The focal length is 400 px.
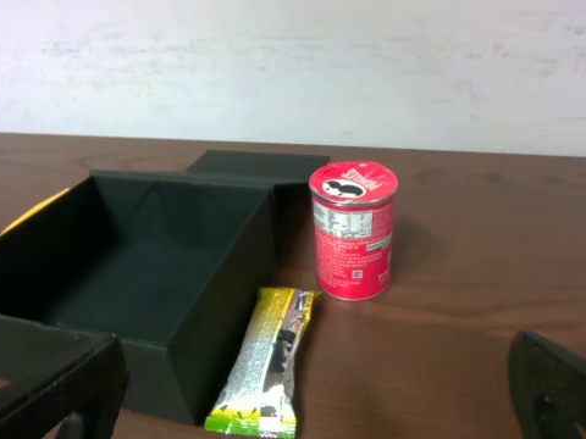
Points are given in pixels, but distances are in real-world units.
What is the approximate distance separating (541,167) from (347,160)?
10.42 inches

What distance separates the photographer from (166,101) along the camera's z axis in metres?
0.691

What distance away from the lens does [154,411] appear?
26.2 cm

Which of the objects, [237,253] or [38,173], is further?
[38,173]

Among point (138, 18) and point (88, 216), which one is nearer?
point (88, 216)

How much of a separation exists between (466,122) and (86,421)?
0.594 metres

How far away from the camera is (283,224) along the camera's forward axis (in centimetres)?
44.8

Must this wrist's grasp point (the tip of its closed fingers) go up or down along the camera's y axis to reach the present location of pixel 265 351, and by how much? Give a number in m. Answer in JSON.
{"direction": "down", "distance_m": 0.059}

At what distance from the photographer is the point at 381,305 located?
1.100ft

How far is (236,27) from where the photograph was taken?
593 millimetres

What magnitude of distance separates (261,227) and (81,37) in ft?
1.850

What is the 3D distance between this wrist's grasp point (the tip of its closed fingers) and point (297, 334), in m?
0.201

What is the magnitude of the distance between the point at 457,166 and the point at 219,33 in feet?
1.329

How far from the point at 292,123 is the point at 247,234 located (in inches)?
14.78

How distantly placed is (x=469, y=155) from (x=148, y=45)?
0.532 meters

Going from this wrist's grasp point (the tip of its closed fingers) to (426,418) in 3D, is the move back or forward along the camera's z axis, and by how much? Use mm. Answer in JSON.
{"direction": "forward", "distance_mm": 156}

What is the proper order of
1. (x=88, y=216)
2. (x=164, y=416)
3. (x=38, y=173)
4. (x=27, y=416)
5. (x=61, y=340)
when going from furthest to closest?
(x=38, y=173), (x=88, y=216), (x=164, y=416), (x=61, y=340), (x=27, y=416)

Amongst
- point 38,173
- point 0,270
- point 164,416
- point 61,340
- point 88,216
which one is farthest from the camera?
point 38,173

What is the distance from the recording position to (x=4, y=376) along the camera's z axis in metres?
0.295

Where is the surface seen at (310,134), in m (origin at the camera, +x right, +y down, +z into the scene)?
(0.029, -0.138, 0.645)

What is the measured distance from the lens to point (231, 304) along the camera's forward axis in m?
0.292

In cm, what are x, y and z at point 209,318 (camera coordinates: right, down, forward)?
(-5.4, 6.5, 26.0)

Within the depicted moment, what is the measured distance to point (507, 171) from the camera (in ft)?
1.696

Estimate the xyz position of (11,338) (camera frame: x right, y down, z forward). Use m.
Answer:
(-0.177, 0.075, 0.255)

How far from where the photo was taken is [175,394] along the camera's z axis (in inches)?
9.47

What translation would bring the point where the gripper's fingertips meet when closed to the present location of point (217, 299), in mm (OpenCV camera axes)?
(-54, 19, 175)
